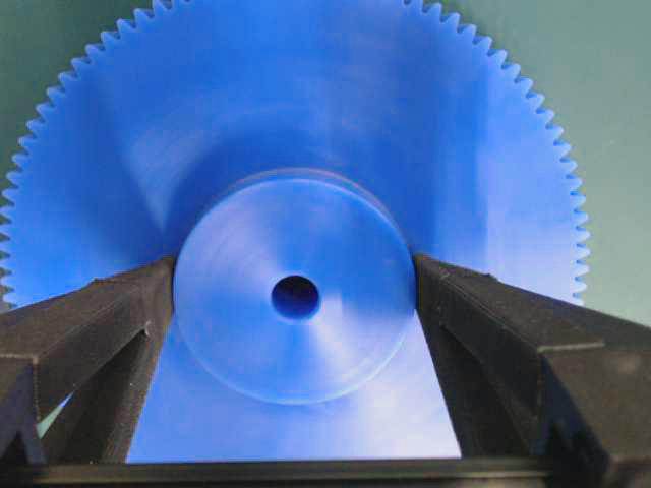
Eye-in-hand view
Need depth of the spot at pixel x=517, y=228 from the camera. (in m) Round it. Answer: From the viewpoint of this photo, the spot at pixel x=517, y=228 is 0.17 meters away.
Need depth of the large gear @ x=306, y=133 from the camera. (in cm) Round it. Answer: The large gear @ x=306, y=133 appears at a camera distance of 16 centimeters.
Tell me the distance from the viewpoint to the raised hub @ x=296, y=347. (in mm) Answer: The raised hub @ x=296, y=347 sits 165 millimeters from the camera.
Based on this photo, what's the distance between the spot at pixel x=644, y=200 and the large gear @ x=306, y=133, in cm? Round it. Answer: Measured point to point, the spot at pixel x=644, y=200 and the large gear @ x=306, y=133 are 10 centimeters apart.
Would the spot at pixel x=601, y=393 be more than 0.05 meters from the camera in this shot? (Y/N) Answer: Y.
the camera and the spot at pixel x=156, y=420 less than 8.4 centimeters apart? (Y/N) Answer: N.
